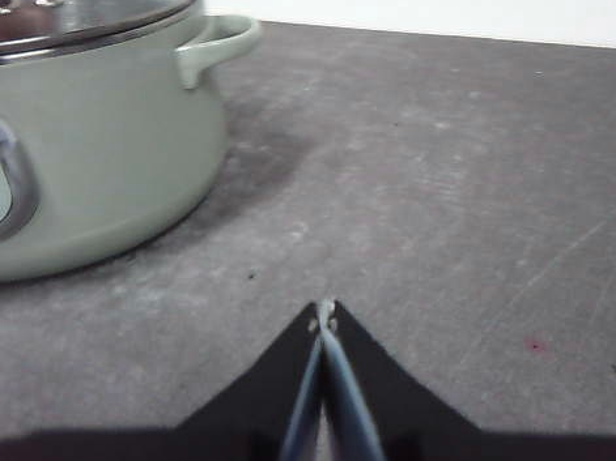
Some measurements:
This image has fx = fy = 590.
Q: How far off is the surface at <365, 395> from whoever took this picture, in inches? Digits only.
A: 3.5
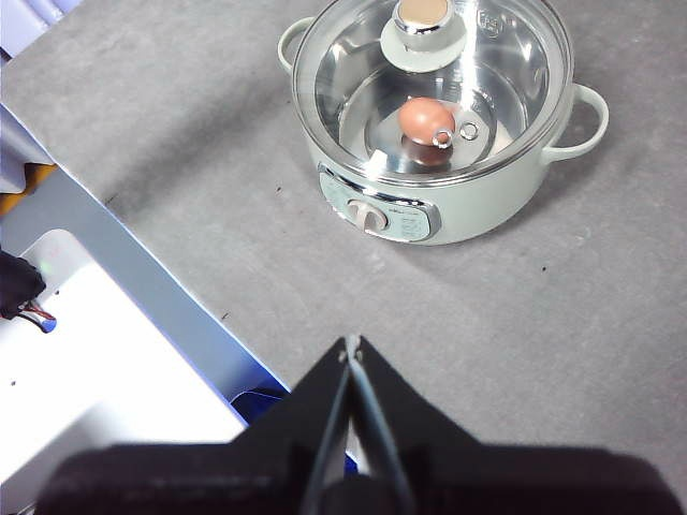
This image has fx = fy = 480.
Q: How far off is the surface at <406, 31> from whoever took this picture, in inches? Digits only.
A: 14.6
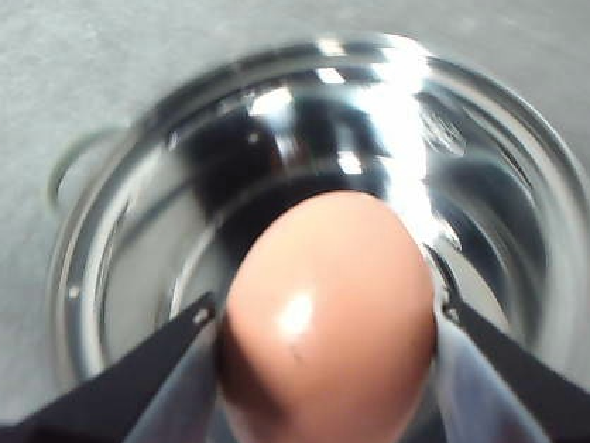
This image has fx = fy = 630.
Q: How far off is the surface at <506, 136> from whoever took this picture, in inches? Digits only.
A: 11.2
